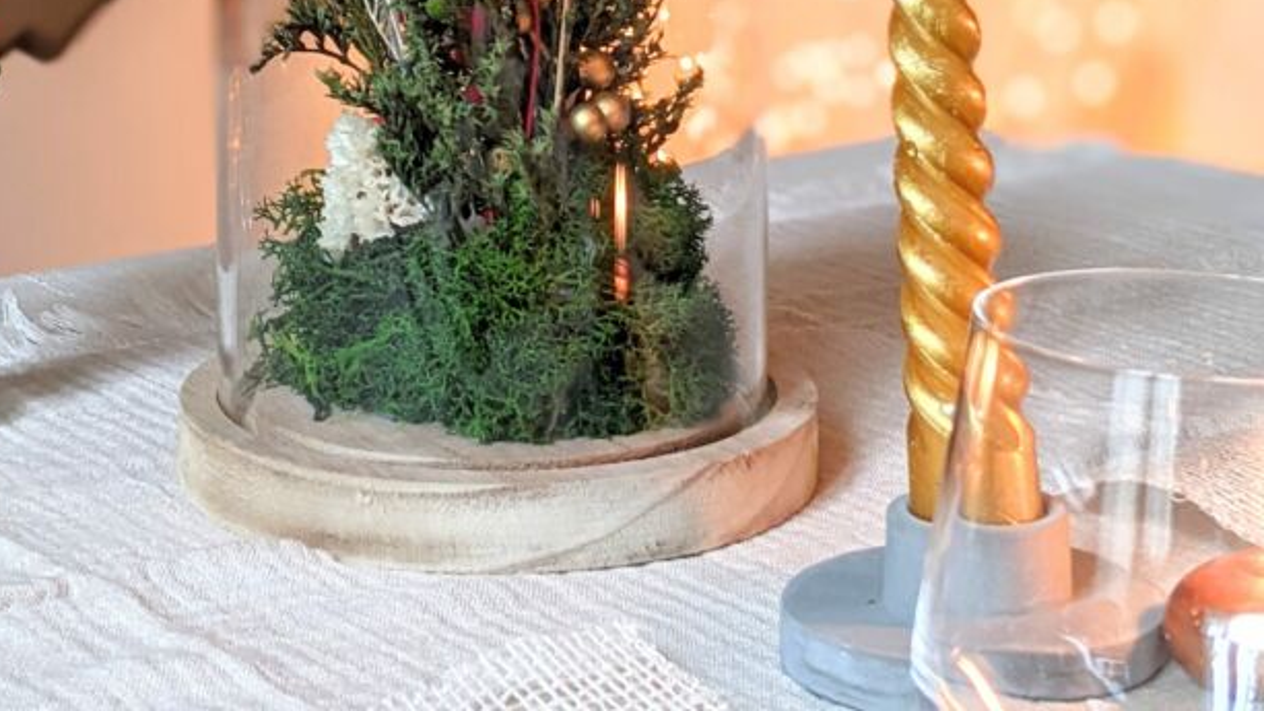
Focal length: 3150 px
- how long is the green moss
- 113 millimeters
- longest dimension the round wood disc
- 149 millimeters
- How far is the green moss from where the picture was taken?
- 756 millimeters
